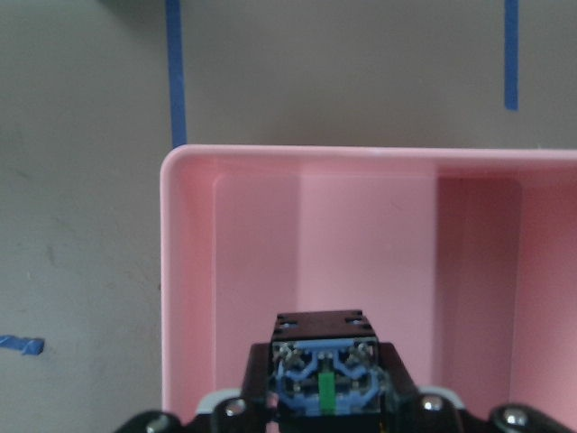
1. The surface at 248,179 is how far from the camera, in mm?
288 mm
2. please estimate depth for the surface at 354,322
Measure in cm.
14.5 cm
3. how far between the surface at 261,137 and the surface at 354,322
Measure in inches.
6.9 in
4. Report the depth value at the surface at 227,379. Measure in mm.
297 mm
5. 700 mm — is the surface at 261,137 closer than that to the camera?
yes
